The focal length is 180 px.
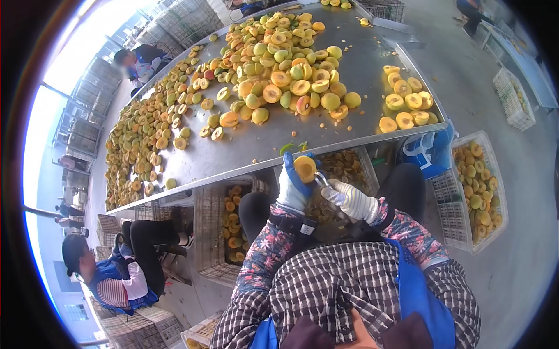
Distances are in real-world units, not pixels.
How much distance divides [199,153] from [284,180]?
470 millimetres

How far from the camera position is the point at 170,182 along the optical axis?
0.650 m

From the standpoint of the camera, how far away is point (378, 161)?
0.868 meters

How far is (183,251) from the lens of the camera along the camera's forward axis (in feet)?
3.437

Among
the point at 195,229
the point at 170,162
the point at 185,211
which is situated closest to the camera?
the point at 170,162

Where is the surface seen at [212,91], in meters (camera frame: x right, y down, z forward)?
(-0.404, -0.426, 0.712)

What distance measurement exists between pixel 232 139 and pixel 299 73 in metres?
0.345

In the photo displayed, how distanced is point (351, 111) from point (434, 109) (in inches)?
11.99

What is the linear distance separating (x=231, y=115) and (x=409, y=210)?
2.172ft

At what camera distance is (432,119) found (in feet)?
1.427

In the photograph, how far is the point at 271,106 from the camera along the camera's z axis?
614 mm

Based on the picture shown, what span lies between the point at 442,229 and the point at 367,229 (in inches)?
26.82

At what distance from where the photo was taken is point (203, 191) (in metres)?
0.833

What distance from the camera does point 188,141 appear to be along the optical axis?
697 millimetres

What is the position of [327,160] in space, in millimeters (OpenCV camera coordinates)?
(132, -85, 756)

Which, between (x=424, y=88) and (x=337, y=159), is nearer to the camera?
(x=424, y=88)

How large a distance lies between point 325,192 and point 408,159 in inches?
18.63

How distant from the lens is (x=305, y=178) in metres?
0.429

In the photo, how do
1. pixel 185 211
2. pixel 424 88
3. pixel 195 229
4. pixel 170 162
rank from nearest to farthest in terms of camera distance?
pixel 424 88 < pixel 170 162 < pixel 195 229 < pixel 185 211

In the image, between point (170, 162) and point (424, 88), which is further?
point (170, 162)

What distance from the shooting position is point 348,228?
54.6cm

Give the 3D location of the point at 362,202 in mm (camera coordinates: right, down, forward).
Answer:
(138, 47, 355)
